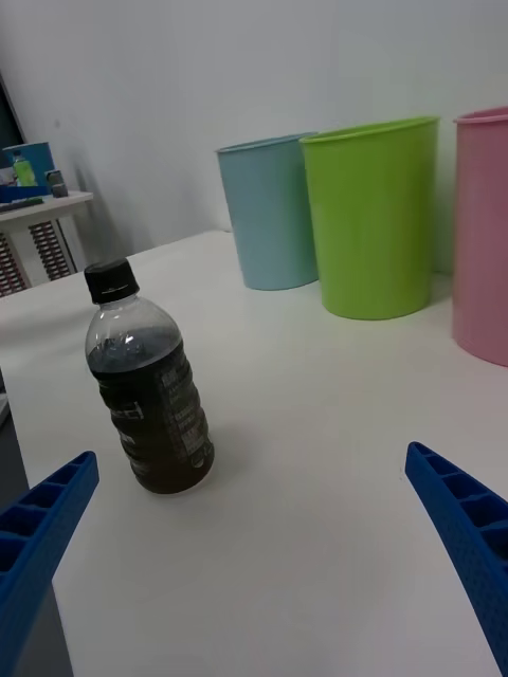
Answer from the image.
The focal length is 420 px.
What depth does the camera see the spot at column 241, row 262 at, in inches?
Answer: 27.9 in
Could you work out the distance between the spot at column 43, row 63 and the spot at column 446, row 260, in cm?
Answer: 205.0 cm
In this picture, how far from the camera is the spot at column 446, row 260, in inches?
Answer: 24.5 in
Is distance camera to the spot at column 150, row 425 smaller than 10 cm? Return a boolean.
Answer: false
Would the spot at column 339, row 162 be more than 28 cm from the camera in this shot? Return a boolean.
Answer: true
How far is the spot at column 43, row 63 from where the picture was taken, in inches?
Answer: 72.3 in
